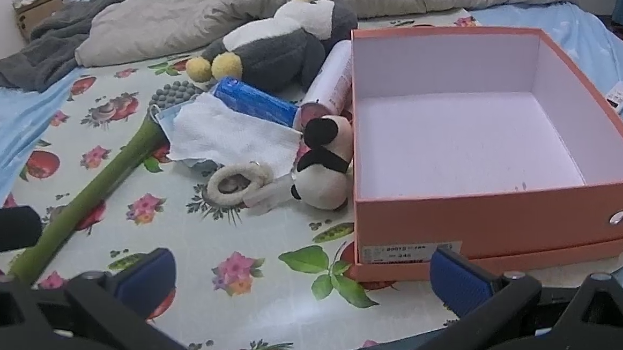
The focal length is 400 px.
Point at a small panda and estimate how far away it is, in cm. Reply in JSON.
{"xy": [322, 181], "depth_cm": 43.6}
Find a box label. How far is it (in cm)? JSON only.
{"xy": [405, 252], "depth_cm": 34.7}
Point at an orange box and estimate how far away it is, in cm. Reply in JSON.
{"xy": [489, 150], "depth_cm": 50.2}
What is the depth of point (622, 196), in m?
0.28
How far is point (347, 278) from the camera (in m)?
0.39
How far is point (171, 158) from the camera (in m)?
0.54
